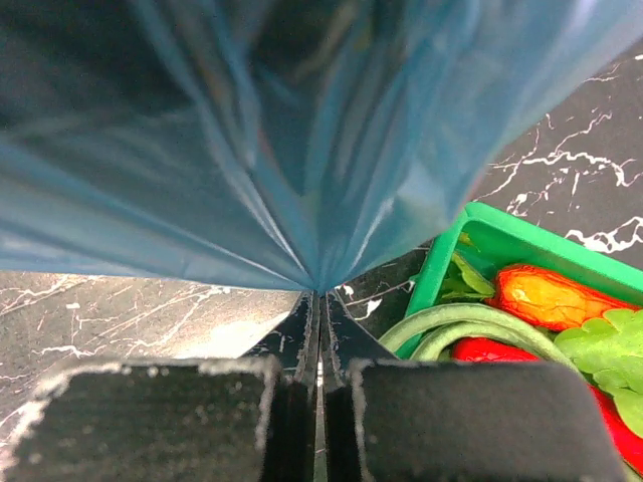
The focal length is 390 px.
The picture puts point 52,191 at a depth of 209mm.
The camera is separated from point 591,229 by 293mm.
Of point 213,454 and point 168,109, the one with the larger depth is point 168,109.
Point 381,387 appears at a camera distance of 33mm.
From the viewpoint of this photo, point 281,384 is 40mm away.
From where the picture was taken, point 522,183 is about 297mm away.
